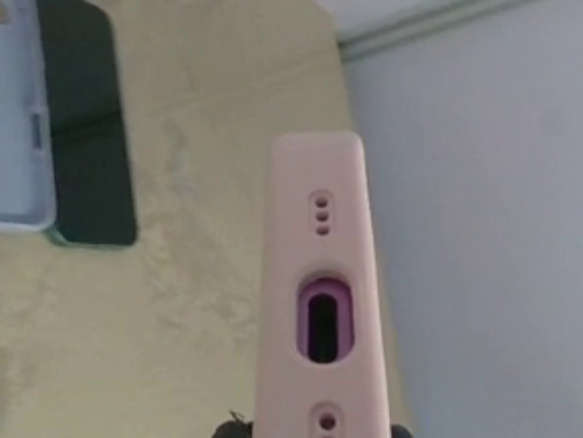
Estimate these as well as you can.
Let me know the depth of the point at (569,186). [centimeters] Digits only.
85.5
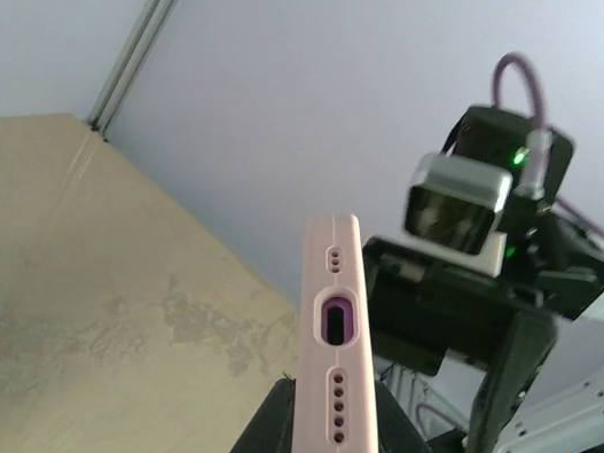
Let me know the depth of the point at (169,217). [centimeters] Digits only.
75.4
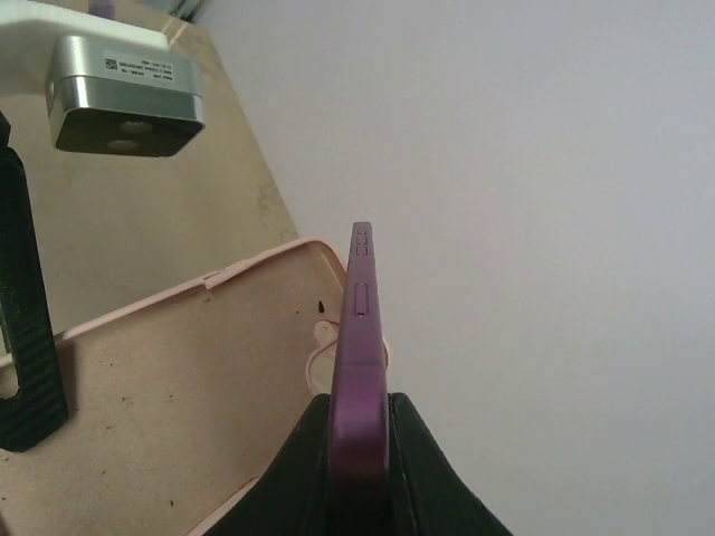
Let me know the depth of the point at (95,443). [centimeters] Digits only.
13.9
